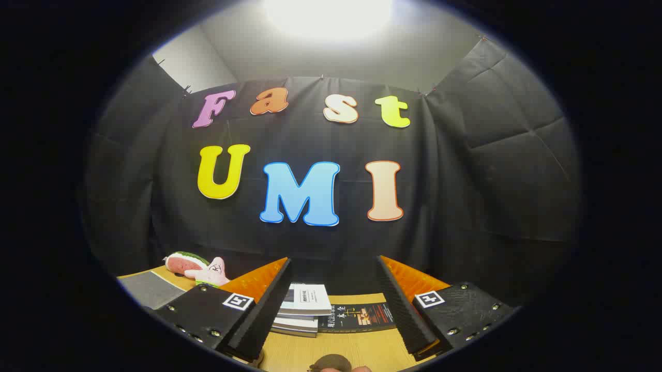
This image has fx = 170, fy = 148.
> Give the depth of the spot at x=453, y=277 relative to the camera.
Approximately 54 centimetres.
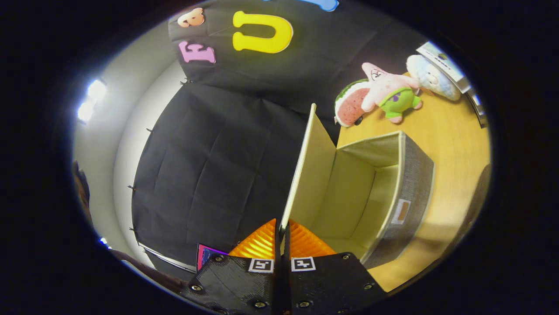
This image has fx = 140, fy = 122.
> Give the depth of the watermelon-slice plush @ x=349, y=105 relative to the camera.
Approximately 47 centimetres.
